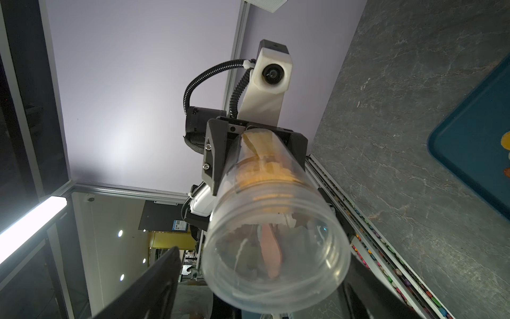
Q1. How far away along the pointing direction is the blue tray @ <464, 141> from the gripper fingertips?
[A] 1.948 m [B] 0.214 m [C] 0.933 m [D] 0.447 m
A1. [B]

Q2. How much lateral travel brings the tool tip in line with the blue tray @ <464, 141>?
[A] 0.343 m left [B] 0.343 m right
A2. [B]

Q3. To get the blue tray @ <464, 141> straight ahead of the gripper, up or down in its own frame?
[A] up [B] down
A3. [B]

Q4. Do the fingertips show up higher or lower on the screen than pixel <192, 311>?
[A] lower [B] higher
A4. [B]

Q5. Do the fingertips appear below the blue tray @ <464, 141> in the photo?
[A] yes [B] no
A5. [A]

